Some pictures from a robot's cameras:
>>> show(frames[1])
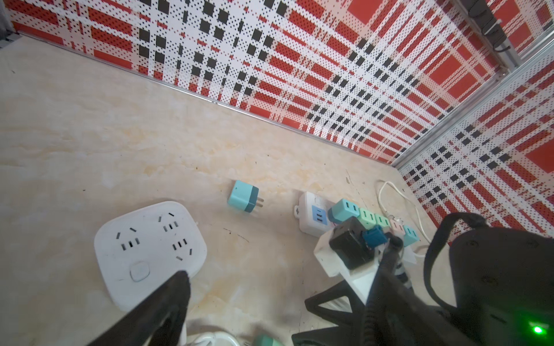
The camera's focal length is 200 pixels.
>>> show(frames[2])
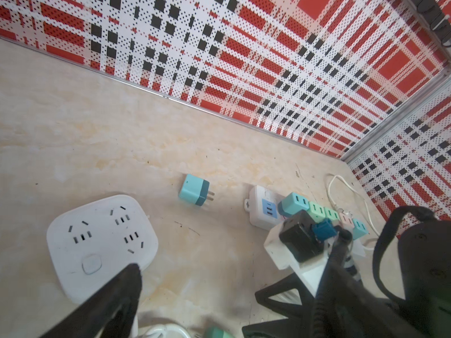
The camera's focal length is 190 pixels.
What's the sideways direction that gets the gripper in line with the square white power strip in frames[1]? left
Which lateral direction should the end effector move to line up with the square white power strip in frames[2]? left
